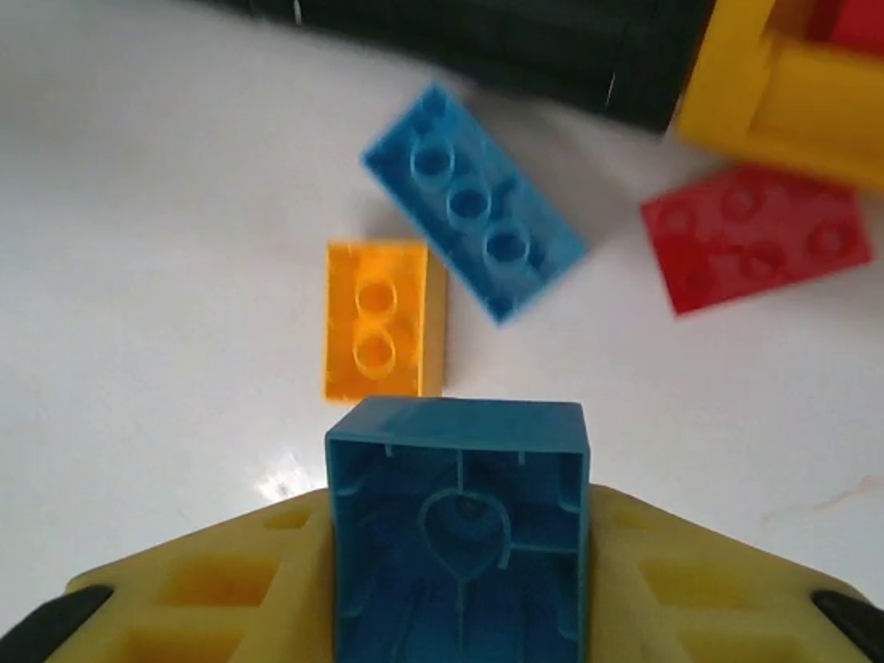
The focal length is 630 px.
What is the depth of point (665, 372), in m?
0.180
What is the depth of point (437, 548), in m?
0.082
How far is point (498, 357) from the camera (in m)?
0.194
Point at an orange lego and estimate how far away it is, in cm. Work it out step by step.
Position in the image: (378, 319)
Endpoints: (325, 320), (445, 323)
Apparent size = sqrt((445 - 325)^2 + (323 - 320)^2) = 120 px
Actual size: about 3.6 cm
Depth = focal length * actual size / apparent size = 630 * 3.6 / 120 = 18.9 cm
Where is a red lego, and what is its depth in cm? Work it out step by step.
Position in the image: (756, 237)
Endpoints: (738, 167), (772, 289)
Apparent size = sqrt((772 - 738)^2 + (289 - 167)^2) = 127 px
Actual size: about 3.1 cm
Depth = focal length * actual size / apparent size = 630 * 3.1 / 127 = 15.4 cm
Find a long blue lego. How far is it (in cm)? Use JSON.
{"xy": [474, 200], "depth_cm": 17.5}
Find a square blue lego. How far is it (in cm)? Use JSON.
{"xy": [458, 529], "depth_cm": 8.3}
